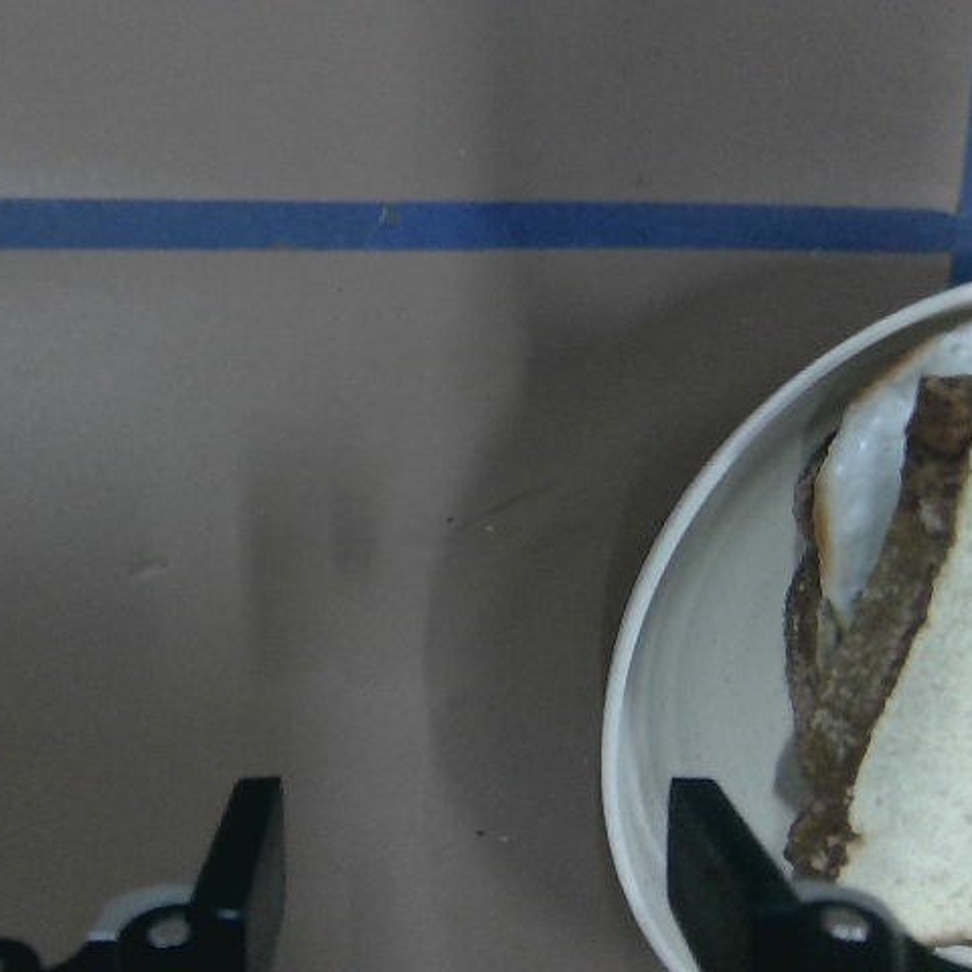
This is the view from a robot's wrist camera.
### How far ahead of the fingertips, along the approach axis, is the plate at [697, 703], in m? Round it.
To be level with the plate at [697, 703], the gripper must still advance 0.06 meters.

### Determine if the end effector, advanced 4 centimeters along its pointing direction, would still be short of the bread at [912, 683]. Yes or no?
No.

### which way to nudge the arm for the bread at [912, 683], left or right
With the gripper as reference, the bread at [912, 683] sits to the right.

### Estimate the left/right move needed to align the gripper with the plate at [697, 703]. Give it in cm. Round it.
Centering the tool tip on the plate at [697, 703] calls for a sideways translation of 6 centimeters to the right.

